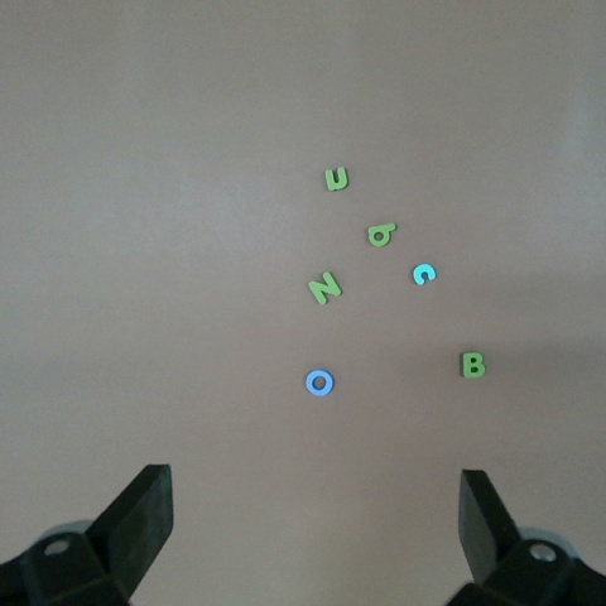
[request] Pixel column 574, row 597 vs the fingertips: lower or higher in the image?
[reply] Pixel column 574, row 597 is lower in the image.
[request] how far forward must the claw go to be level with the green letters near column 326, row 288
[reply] 43.0 centimeters in the pointing direction.
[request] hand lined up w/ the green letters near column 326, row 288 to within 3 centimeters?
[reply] No.
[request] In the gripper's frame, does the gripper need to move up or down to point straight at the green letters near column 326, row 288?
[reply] Shift up.
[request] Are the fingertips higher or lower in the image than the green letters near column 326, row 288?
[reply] In the image, the fingertips appear lower than the green letters near column 326, row 288.
